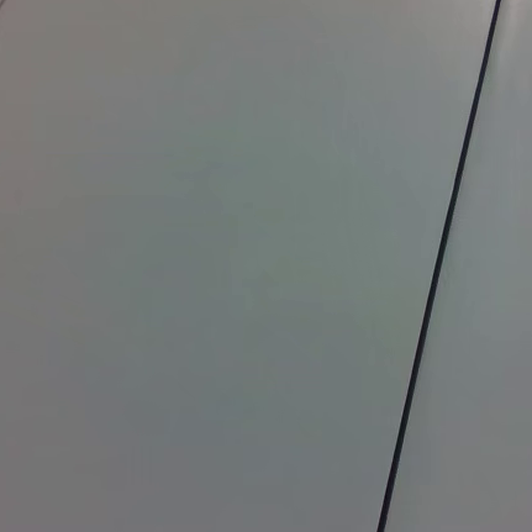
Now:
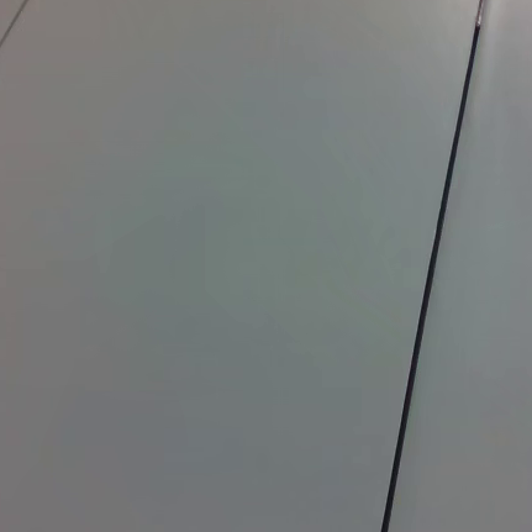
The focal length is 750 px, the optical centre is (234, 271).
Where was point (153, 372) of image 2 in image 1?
[158, 324]
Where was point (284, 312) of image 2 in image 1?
[293, 267]
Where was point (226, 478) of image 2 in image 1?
[230, 431]
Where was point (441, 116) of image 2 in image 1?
[461, 68]
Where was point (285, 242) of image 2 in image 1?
[296, 195]
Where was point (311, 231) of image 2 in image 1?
[323, 184]
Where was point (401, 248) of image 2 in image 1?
[415, 204]
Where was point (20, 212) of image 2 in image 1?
[25, 160]
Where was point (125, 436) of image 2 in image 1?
[128, 387]
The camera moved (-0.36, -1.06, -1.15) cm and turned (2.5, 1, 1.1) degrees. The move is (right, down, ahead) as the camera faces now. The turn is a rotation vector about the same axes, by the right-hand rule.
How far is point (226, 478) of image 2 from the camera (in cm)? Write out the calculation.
Match in image 1: (230, 431)
Lens distortion: small
With the camera's turn undone = (230, 431) rotated by (-2.5, -1, -1.1) degrees = (220, 466)
Parallax in y = 466 - 478 = -12 px
Pixels from centre = 466 - 271 = 195 px
Depth = (focal length * move down - pixels from centre * move ahead) / parallax = (750 * (-1.06) - 195 * (-1.15)) / (-12) = (-795 - (-224.25)) / (-12) = -570.75 / (-12) = 47.6 cm
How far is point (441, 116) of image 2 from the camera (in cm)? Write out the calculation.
Match in image 1: (461, 68)
Lens distortion: small
With the camera's turn undone = (461, 68) rotated by (-2.5, -1, -1.1) degrees = (441, 100)
Parallax in y = 100 - 116 = -16 px
Pixels from centre = 100 - 271 = -171 px
Depth = (focal length * move down - pixels from centre * move ahead) / parallax = (750 * (-1.06) - (-171) * (-1.15)) / (-16) = (-795 - 196.65) / (-16) = -991.65 / (-16) = 62.0 cm
